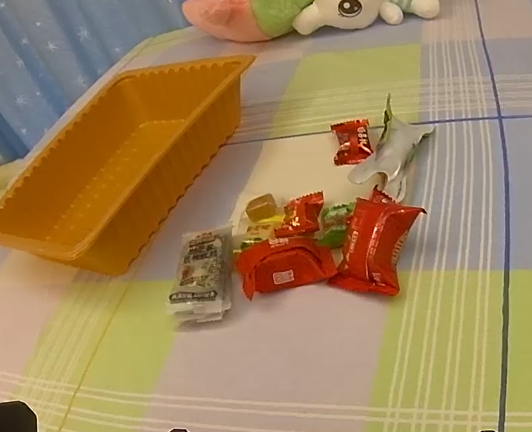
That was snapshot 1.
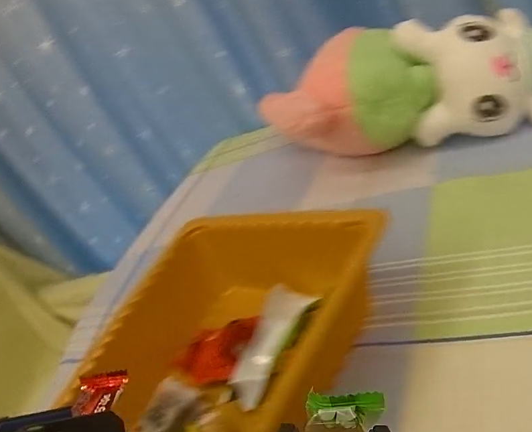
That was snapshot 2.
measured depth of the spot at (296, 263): 39 cm
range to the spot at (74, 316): 123 cm
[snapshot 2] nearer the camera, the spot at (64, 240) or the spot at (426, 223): the spot at (426, 223)
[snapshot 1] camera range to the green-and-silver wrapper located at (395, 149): 38 cm
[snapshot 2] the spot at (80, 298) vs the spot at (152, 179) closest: the spot at (152, 179)
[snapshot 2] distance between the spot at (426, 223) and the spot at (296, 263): 11 cm
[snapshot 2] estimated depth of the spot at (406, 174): 47 cm
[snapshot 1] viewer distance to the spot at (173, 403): 30 cm
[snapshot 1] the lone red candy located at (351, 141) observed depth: 42 cm
